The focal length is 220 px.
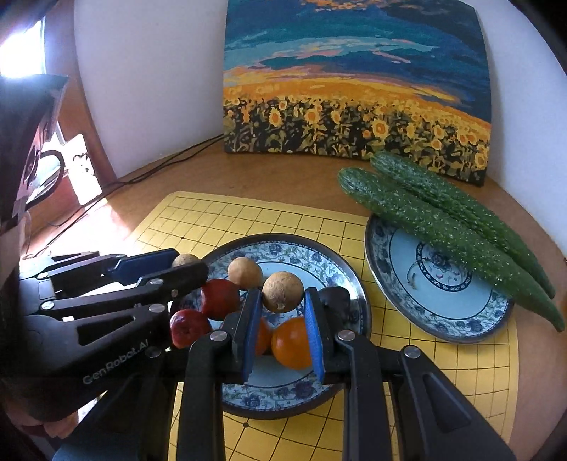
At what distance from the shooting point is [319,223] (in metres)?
0.223

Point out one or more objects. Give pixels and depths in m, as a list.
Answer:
- oranges (292, 342): 0.111 m
- dark round fruit (337, 296): 0.135 m
- blue-patterned plate (354, 284): 0.153 m
- sunflower-field painting (354, 78): 0.260 m

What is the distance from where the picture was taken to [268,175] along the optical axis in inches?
12.06

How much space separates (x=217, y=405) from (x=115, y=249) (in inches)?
10.84

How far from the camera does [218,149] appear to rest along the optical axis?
405 millimetres

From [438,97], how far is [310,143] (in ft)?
0.786

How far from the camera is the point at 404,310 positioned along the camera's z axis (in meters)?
0.131

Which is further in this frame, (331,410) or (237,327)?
(331,410)

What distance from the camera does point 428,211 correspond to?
0.496 ft

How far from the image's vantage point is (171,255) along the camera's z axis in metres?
0.148

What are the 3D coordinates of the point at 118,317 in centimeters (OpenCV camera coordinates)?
(-6.5, 3.1, 6.3)

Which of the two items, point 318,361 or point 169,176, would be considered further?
point 169,176

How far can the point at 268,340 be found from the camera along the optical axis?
0.405 ft

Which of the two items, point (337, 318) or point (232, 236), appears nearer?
point (337, 318)

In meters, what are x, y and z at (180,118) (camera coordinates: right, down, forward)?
(-0.229, -0.263, 0.385)

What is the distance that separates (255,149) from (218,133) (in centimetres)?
14.3

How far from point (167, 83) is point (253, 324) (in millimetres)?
492

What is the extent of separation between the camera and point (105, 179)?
365 millimetres
